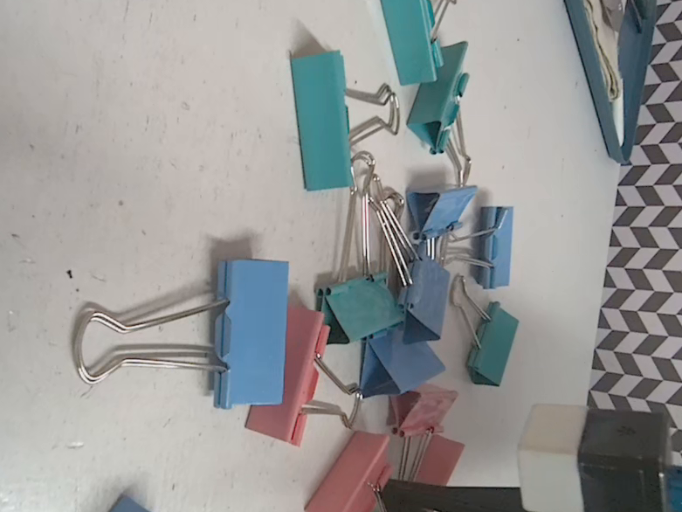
Of the point at (x=96, y=314) and the point at (x=399, y=117), which sits deeper in the scene?

The point at (x=399, y=117) lies farther out.

Which is closer: the point at (x=605, y=367), the point at (x=194, y=363)?

It looks like the point at (x=194, y=363) is nearer.

Quick one: the point at (x=134, y=432) nearer the lens than the point at (x=53, y=253)?

No.

i need the depth for the point at (x=418, y=379)

The camera is 321 millimetres from the point at (x=418, y=379).

How far is the point at (x=605, y=367) from the point at (x=53, y=253)?

Just about 802 millimetres.

